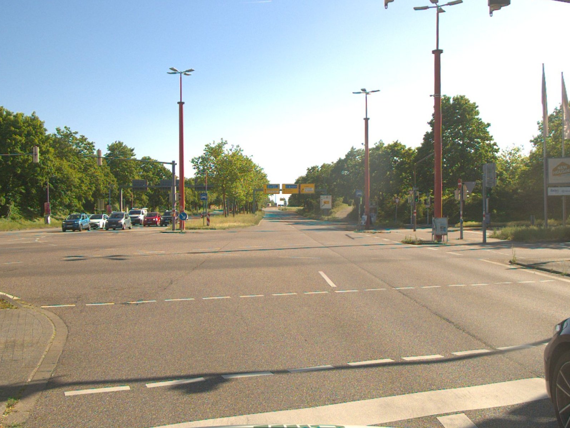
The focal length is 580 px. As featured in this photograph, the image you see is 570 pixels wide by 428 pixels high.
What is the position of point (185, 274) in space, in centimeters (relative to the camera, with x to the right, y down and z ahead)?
(-251, 144, 1442)

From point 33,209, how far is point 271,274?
7241cm

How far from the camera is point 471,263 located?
1806 centimetres

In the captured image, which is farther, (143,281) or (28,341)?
(143,281)

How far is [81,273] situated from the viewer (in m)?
14.6

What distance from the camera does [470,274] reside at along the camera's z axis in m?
14.9

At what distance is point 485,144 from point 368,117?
20.1 metres

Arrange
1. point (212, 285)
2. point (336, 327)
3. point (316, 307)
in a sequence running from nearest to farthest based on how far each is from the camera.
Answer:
point (336, 327) < point (316, 307) < point (212, 285)

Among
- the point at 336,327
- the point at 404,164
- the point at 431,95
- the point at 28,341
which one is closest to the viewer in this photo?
the point at 28,341

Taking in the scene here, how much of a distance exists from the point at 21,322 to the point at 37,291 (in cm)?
343

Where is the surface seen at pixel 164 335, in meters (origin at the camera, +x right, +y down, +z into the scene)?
(-1.58, 1.51, 7.50)

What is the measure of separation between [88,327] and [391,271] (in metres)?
9.47

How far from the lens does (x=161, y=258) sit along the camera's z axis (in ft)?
63.0

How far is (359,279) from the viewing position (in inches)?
529

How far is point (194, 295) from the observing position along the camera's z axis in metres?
11.0

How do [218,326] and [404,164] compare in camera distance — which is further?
[404,164]

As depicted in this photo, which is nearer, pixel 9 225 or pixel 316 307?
pixel 316 307

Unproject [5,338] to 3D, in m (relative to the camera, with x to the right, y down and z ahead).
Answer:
(-3.45, 1.46, 7.01)

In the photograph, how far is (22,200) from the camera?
70291 mm

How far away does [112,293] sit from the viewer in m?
11.2

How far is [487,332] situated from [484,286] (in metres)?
5.22

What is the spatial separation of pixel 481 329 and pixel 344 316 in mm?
2019

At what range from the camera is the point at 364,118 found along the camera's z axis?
5518cm
